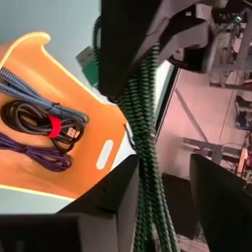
**I need to line up with the orange tray @ (7, 129). How far sideways?**
left: 177 mm

**In gripper-forward terms, how far away is the orange tray @ (7, 129) from the tips?**
159 mm

